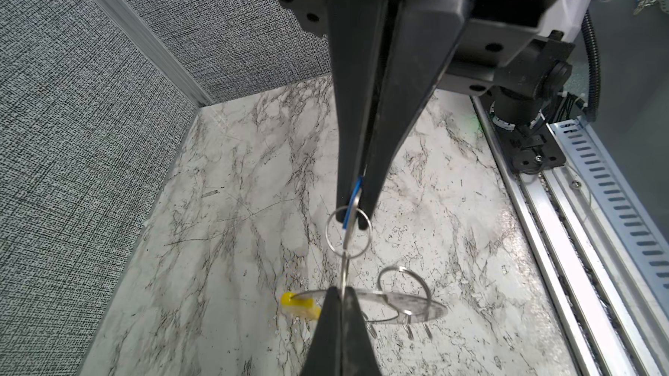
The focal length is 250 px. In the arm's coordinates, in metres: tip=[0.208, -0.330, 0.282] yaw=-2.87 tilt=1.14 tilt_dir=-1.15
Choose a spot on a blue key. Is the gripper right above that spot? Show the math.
Blue key: at (352, 196)
Spot straight below the gripper: (405, 342)
Error right in the image ≈ 0.012 m, after correcting for the viewing angle (in raw pixels, the point is left of the landing spot)
Error up in the image ≈ 0.032 m
Image right, in the arm's axes = (cos(yaw), sin(yaw)) = (cos(-2.87), sin(-2.87)) = (-0.963, -0.268)
Image up, in the arm's axes = (-sin(yaw), cos(yaw)) = (0.268, -0.963)
Move = error right × image right + error up × image up = 0.012 × (-0.963, -0.268) + 0.032 × (0.268, -0.963) = (-0.003, -0.034) m
New position = tip + move = (0.208, -0.330) + (-0.003, -0.034) = (0.205, -0.364) m
Length of the move = √((-0.003)² + (-0.034)²) = 0.034 m
Lined up (within 0.02 m)? 0.034 ≥ 0.02, so no
